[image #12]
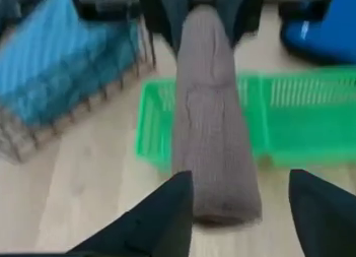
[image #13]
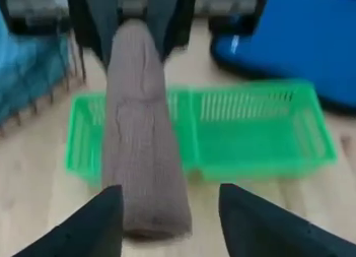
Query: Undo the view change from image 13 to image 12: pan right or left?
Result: Right.
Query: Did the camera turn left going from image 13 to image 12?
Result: Yes.
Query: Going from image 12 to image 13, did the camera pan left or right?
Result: Right.
